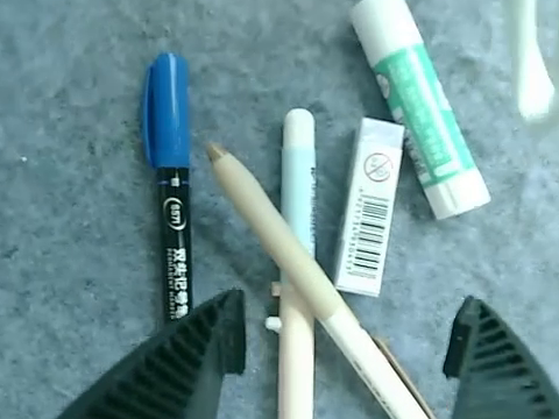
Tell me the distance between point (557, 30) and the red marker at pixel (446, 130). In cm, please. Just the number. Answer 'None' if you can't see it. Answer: None
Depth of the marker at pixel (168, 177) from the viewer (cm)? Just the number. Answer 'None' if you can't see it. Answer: 17.8
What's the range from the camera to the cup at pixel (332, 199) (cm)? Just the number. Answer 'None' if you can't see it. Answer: None
